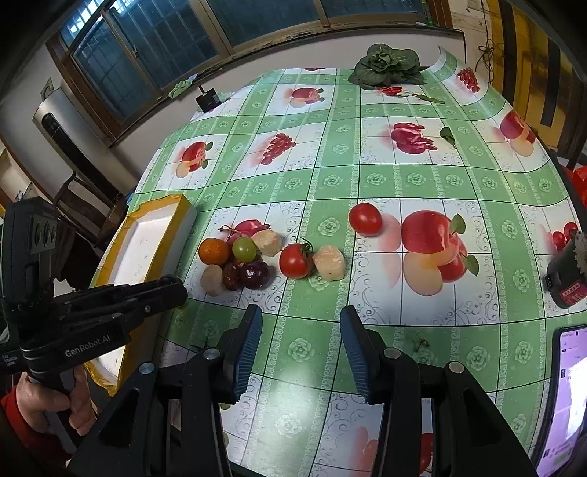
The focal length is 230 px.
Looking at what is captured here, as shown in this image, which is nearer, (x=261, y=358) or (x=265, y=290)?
(x=261, y=358)

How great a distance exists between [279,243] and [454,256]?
0.173 m

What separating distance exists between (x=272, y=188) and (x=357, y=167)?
0.114 meters

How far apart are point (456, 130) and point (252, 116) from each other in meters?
0.392

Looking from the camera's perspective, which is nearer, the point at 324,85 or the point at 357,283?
the point at 357,283

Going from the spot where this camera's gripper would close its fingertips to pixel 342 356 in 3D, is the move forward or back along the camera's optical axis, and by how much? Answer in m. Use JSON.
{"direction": "forward", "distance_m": 0.035}

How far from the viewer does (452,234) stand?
18.2 cm

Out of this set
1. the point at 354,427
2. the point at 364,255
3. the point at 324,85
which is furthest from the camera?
the point at 324,85

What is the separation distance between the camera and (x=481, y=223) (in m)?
0.175

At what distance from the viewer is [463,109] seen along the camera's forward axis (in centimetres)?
26.9

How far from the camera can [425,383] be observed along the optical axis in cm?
6.1

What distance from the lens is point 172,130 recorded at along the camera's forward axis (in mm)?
1308

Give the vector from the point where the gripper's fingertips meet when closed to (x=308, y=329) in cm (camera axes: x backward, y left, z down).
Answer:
(-5.6, -0.7, 2.9)

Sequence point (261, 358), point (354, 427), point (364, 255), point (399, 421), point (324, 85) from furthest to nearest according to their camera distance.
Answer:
1. point (324, 85)
2. point (364, 255)
3. point (261, 358)
4. point (354, 427)
5. point (399, 421)

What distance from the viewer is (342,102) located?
378 mm

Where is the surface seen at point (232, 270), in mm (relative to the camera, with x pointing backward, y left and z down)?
(-219, 67, 18)

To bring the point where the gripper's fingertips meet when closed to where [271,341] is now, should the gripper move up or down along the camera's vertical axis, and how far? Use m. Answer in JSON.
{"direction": "down", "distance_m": 0.042}

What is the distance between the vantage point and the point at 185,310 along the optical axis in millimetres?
236

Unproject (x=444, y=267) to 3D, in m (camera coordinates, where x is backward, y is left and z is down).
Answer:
(-0.171, -0.129, 0.013)

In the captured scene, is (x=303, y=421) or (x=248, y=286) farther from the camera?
(x=248, y=286)

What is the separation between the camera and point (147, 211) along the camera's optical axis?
1.095 ft

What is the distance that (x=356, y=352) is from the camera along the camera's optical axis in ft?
0.283

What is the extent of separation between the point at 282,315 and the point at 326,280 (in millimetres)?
51

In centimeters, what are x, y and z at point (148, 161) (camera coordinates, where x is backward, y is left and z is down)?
(-154.3, 132.3, -79.9)

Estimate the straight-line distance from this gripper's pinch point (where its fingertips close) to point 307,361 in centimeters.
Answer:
6.8

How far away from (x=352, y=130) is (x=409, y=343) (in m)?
0.305

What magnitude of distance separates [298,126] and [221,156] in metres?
0.155
